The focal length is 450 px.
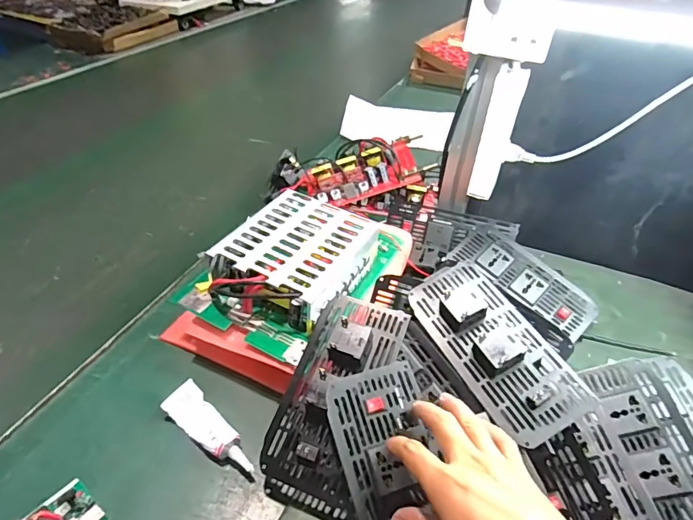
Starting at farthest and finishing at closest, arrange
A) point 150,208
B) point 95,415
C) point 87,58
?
point 87,58, point 150,208, point 95,415

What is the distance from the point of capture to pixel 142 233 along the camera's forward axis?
68.1 cm

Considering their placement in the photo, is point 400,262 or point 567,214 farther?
point 567,214

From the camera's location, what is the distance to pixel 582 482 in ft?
1.261

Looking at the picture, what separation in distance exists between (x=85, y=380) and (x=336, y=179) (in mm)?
443

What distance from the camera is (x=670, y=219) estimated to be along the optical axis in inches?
24.23

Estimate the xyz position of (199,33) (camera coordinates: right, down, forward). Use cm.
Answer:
(-52.4, -80.5, 160.4)

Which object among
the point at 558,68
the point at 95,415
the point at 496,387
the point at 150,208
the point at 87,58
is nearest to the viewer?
the point at 496,387

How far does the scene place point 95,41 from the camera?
1.282m

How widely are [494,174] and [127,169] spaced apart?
66.8 cm

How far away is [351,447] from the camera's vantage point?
1.278 feet

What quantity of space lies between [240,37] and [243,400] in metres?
1.635

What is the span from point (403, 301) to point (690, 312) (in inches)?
16.85

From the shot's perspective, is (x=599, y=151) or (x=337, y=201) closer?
(x=599, y=151)

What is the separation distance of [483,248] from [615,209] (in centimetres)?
20.0

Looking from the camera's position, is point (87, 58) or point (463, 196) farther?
point (87, 58)

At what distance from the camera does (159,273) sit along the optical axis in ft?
2.085

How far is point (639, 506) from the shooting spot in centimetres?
38.5

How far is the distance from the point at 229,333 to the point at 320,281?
0.115 meters

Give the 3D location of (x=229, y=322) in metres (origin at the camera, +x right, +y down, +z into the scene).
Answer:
(-0.129, 0.069, 0.496)

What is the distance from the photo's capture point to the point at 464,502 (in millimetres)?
285

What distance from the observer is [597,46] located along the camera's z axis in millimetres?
537

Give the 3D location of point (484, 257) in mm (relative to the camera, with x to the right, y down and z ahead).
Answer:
(190, -4, 619)
